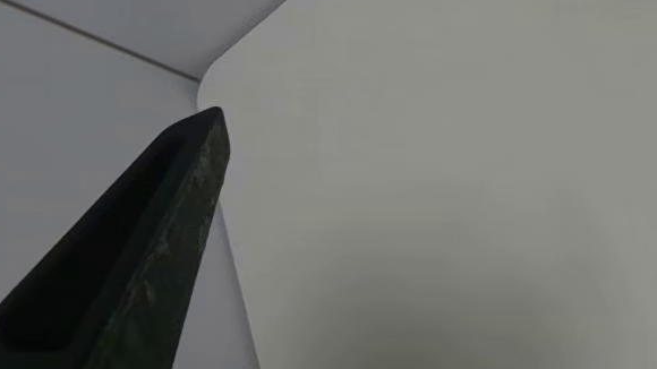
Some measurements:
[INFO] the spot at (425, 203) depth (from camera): 44 cm
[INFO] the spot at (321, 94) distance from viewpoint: 51 cm
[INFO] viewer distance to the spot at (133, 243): 9 cm
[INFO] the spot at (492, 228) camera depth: 40 cm
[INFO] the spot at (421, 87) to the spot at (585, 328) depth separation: 10 cm
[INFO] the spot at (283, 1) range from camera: 57 cm
